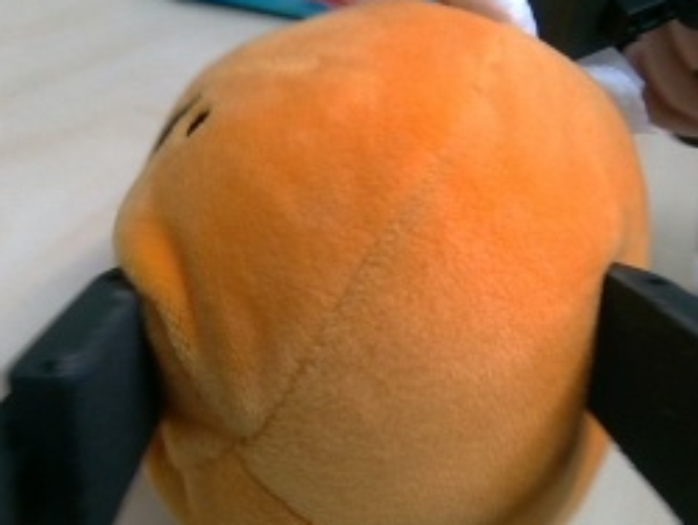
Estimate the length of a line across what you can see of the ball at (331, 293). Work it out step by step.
Physical span ≈ 6.4 cm
Endpoints: (140, 293), (598, 293)
Span in the image = 598 − 140 = 458 px
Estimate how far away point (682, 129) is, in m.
0.21
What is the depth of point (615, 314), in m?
0.08
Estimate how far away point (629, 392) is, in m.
0.08
